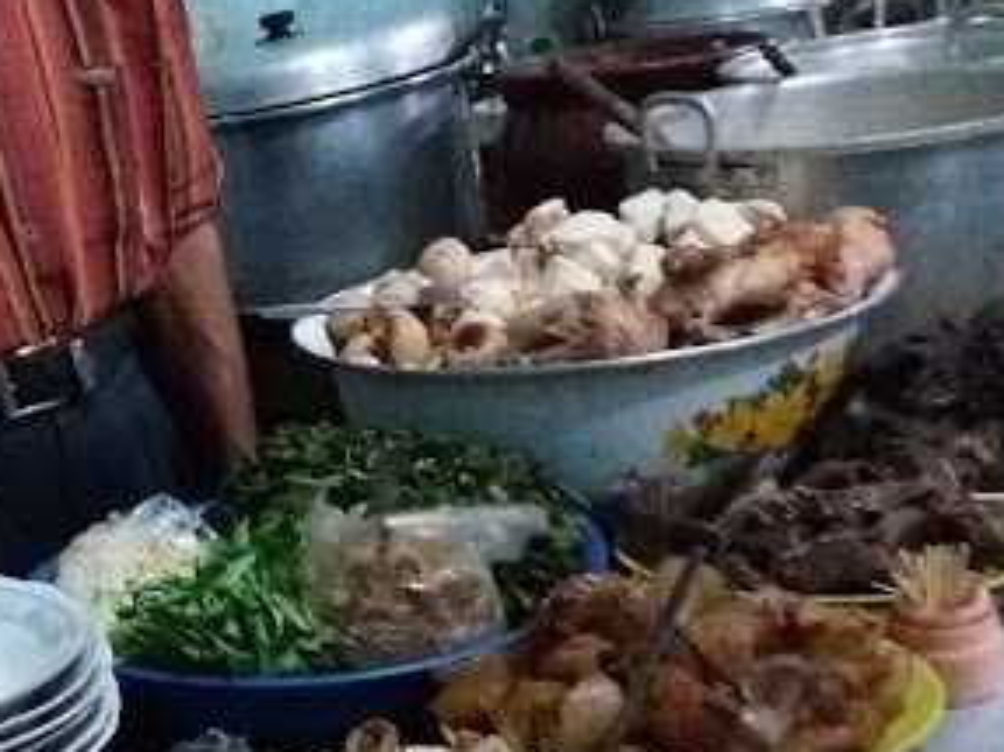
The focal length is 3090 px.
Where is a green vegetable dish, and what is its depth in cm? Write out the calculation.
Pixel: (271, 547)
Opposite edges: (113, 627), (536, 470)
Size in pixels = sqrt((536 - 113)^2 + (627 - 470)^2) = 451 px
True size: about 24.8 cm
Depth = focal length * true size / size in pixels = 3090 * 24.8 / 451 = 169.9 cm
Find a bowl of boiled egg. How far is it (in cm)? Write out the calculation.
Pixel: (610, 334)
Opposite edges: (309, 355), (890, 292)
Size in pixels = sqrt((890 - 309)^2 + (355 - 292)^2) = 584 px
True size: about 33.8 cm
Depth = focal length * true size / size in pixels = 3090 * 33.8 / 584 = 178.8 cm
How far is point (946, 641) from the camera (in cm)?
159.9
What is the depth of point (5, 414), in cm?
215.0
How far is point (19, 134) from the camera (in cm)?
217.7
